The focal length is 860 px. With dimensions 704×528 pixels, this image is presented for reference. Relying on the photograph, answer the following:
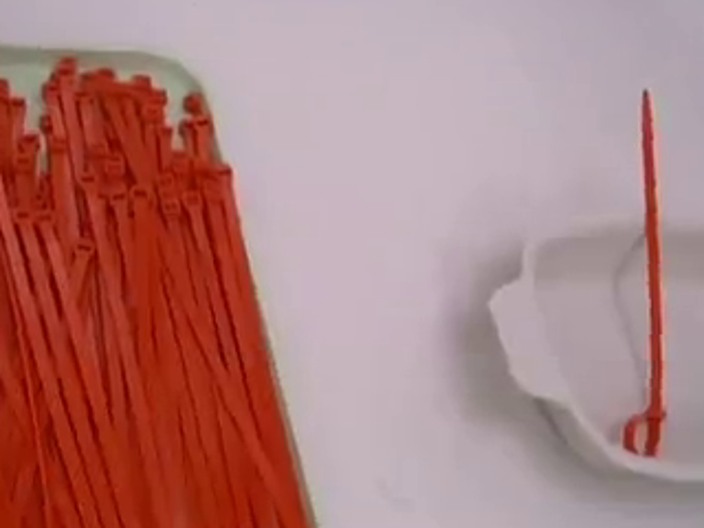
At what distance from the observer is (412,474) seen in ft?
1.265

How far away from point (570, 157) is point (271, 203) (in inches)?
8.21

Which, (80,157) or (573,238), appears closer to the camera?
(80,157)

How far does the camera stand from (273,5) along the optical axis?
530mm

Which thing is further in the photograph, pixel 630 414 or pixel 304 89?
pixel 304 89

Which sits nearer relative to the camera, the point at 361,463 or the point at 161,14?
the point at 361,463

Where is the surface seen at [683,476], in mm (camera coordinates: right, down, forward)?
(149, 96, 397)

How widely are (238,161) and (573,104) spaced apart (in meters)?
0.245

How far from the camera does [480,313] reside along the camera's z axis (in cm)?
45.3

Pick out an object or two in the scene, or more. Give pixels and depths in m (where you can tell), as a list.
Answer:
- cable tie [650, 276]
- white bowl [518, 326]: 0.402 m

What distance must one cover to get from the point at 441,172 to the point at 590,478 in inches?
7.33

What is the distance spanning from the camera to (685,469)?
1.307 feet

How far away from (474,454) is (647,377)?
12.0 centimetres

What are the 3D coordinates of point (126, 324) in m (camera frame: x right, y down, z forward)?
(-0.096, 0.026, 0.360)

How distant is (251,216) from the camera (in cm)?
43.2

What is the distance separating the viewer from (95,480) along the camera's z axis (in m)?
0.319

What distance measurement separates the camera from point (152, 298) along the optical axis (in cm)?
37.3

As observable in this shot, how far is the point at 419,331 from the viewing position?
0.432 meters
